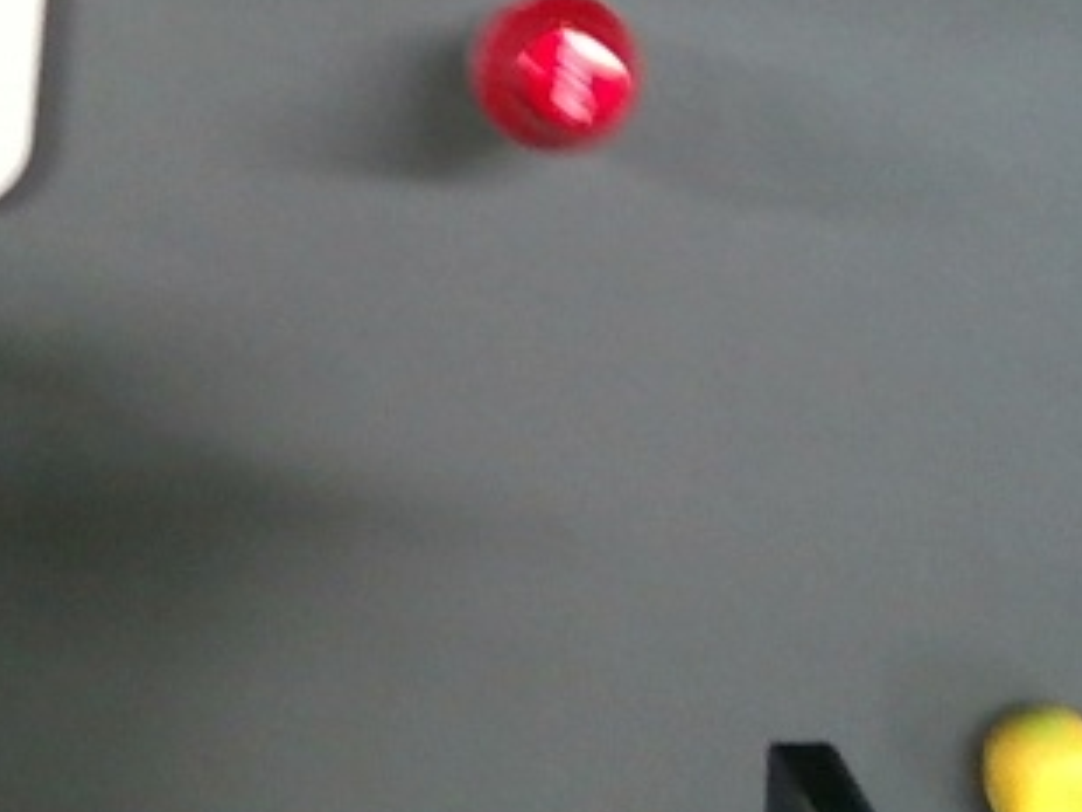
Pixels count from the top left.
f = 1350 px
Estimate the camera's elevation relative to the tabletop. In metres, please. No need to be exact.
~0.55 meters.

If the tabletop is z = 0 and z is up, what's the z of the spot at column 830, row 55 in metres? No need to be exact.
~0.00 meters.

